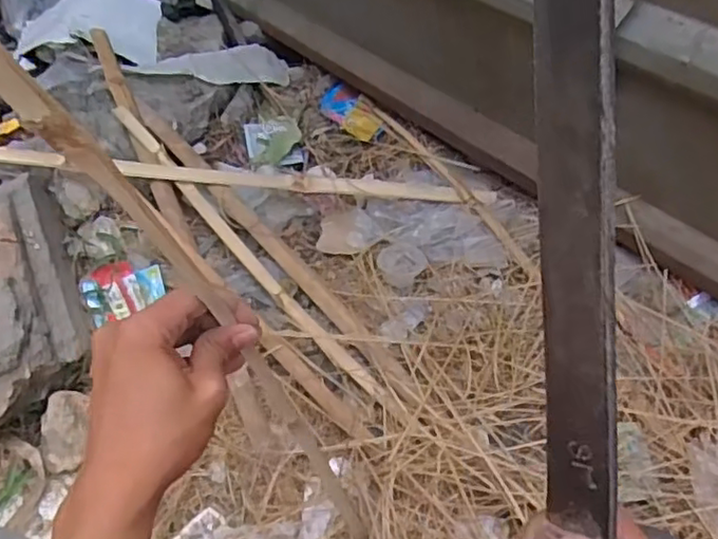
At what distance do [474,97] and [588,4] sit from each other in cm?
83.0

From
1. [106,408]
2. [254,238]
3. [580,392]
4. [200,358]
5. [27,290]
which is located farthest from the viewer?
[254,238]

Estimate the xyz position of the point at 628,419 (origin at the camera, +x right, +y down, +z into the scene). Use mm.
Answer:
(323, 179, 789)

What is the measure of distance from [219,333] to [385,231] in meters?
0.606

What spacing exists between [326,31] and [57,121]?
0.971 m

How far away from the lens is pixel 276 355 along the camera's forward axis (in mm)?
853

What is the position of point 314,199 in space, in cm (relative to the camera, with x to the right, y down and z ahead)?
(-7.1, -11.1, 104.5)

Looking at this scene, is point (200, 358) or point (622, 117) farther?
point (622, 117)

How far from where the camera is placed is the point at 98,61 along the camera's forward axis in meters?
1.135

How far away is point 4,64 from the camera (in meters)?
0.224

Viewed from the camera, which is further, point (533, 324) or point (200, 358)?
point (533, 324)

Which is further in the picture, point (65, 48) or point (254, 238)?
point (65, 48)

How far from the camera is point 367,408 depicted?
2.746 ft

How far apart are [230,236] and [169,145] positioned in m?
0.195

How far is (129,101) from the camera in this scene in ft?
3.485

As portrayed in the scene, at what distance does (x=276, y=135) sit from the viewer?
112.2 cm

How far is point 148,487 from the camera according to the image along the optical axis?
0.339 m

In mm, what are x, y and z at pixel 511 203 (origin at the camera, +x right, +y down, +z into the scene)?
(229, -99, 991)

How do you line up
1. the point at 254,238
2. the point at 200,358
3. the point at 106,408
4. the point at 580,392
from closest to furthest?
the point at 580,392
the point at 106,408
the point at 200,358
the point at 254,238

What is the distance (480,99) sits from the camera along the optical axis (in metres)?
1.002

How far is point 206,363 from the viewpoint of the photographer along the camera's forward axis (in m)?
0.393

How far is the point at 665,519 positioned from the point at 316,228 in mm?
611

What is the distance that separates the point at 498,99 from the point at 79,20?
0.777 m
